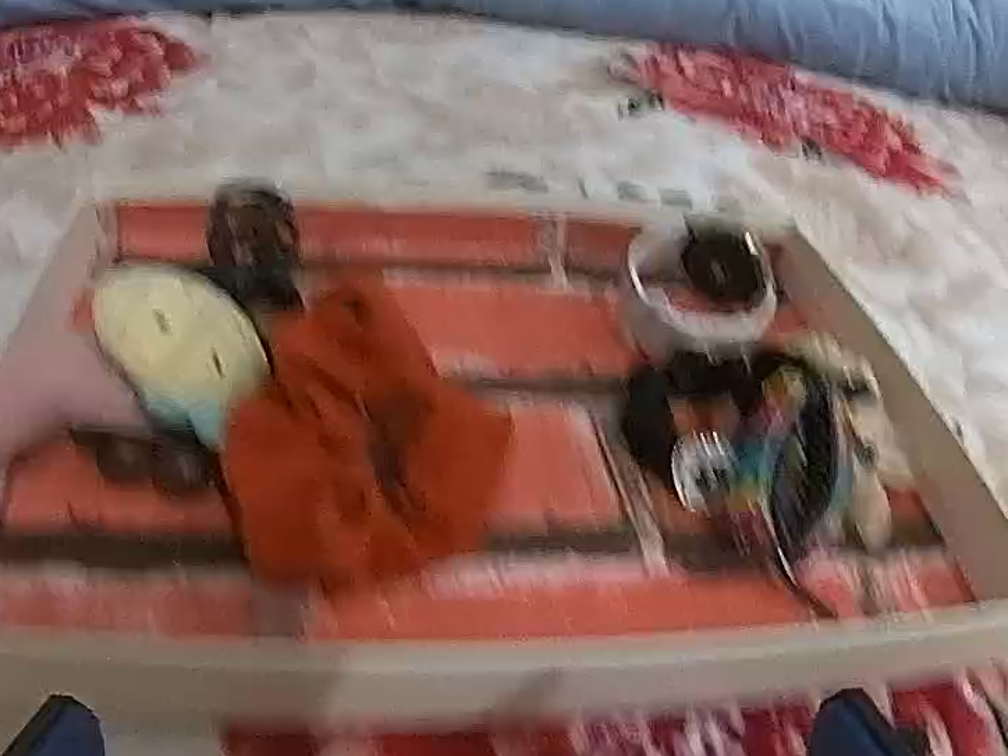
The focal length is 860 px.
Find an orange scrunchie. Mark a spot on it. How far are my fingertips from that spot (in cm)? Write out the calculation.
Where the fingertips would meet: at (449, 687), depth ≈ 13.1 cm
Orange scrunchie: at (362, 464), depth ≈ 23.1 cm
Forward = object depth − fingertip depth = 23.1 − 13.1 = 10.0 cm
Right of the fingertips ≈ -2.3 cm
Down from the fingertips ≈ -3.4 cm
Total distance = √(forward² + right² + down²) = √(10.0² + (-2.3)² + (-3.4)²) = 10.8 cm
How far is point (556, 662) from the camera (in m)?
0.19
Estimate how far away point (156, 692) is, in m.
0.19
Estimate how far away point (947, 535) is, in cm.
27.4
